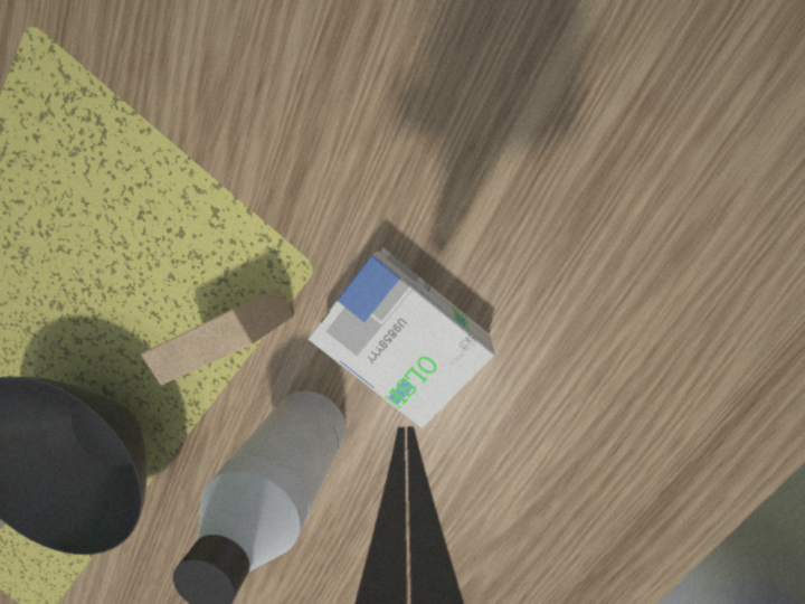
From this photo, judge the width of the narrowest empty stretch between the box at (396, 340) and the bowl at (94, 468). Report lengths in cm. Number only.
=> 14.9
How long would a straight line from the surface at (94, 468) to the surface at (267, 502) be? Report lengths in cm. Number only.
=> 23.7
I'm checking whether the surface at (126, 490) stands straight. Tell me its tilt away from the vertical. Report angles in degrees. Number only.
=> 45
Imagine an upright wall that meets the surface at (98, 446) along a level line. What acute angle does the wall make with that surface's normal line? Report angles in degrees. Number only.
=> 0
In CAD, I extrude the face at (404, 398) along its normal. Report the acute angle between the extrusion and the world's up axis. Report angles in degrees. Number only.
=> 0
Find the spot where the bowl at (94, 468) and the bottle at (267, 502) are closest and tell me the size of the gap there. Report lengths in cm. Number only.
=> 7.5
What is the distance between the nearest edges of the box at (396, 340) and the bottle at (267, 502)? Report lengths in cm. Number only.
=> 5.0
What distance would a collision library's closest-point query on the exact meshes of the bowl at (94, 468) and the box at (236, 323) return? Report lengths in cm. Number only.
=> 5.8
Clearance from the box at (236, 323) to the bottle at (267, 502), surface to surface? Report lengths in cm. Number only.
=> 5.4
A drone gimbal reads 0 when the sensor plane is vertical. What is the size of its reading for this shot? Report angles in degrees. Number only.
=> 73
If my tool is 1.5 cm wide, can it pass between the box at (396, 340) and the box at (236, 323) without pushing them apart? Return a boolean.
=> true
